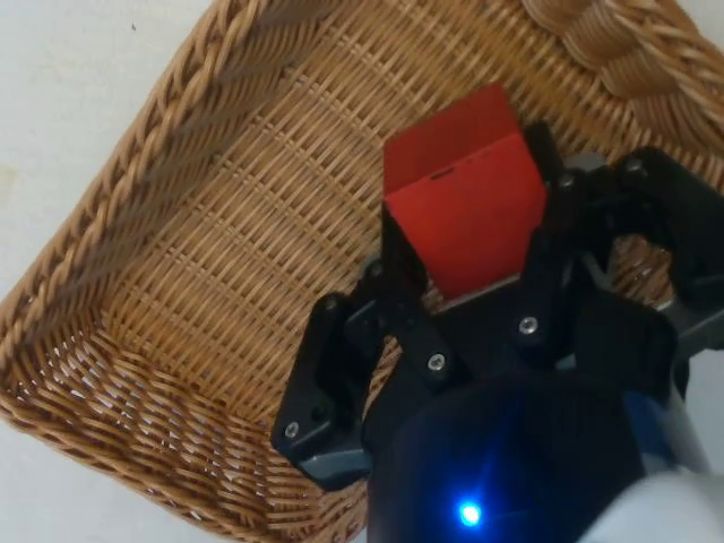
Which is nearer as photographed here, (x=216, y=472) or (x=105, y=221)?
(x=105, y=221)

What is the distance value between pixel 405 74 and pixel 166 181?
0.344 ft

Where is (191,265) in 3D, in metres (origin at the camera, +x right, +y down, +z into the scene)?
(-0.081, -0.009, 0.323)

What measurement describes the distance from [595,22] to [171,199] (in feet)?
0.593

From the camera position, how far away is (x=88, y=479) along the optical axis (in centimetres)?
41.6

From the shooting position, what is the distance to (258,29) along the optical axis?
0.233m

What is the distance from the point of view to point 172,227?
0.316 metres

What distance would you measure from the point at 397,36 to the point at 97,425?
219mm

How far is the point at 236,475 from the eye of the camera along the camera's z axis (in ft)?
1.154

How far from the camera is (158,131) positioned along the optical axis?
0.783ft

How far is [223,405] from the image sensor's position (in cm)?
36.2

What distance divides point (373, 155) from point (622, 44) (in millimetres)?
105

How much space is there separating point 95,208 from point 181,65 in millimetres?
65

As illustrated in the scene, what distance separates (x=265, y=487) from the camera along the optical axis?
35.6 centimetres

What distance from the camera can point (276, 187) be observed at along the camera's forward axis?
1.001ft

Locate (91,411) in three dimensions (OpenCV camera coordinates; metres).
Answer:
(-0.128, 0.060, 0.325)

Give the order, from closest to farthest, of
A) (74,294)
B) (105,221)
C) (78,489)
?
(105,221), (74,294), (78,489)

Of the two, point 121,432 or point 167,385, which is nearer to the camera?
point 121,432

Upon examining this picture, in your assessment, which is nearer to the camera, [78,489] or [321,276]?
[321,276]

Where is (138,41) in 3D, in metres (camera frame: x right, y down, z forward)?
(-0.094, -0.101, 0.288)

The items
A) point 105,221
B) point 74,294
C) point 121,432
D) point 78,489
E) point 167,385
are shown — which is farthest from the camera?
point 78,489

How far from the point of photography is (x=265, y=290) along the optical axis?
0.328 metres

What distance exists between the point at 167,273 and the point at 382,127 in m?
0.124
